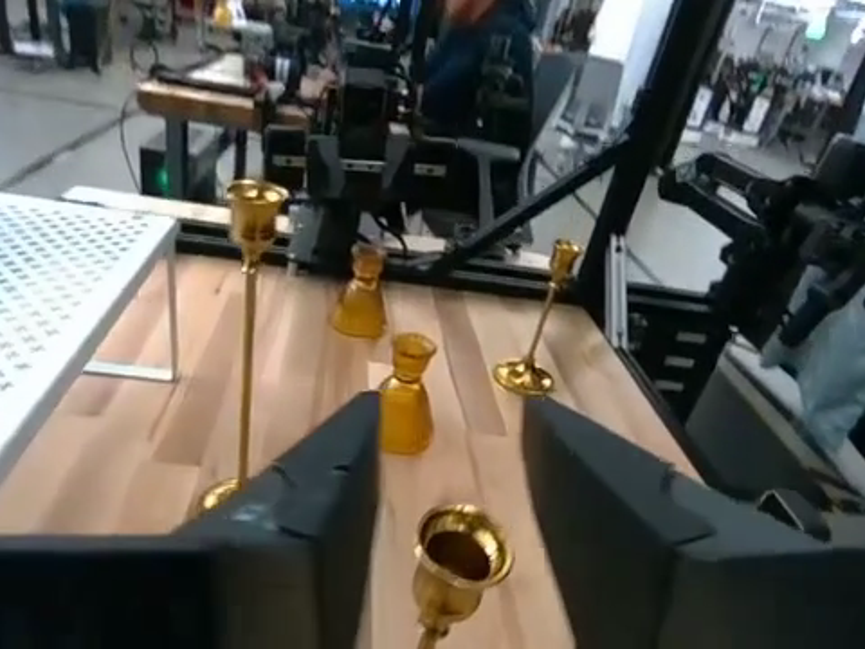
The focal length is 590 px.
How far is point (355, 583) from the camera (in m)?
0.08
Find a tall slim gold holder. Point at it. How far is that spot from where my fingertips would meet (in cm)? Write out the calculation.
Where the fingertips would meet: at (458, 432), depth: about 11.0 cm
Tall slim gold holder: at (462, 547), depth: about 19.8 cm
Ahead = object depth - fingertip depth = 19.8 - 11.0 = 8.8 cm
Right of the fingertips: about 1.0 cm
Down from the fingertips: about 5.5 cm
Straight-line distance = sqrt(ahead^2 + right^2 + down^2) = sqrt(8.8^2 + 1.0^2 + 5.5^2) = 10.4 cm
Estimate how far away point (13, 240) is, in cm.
39.9
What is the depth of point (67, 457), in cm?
45.5
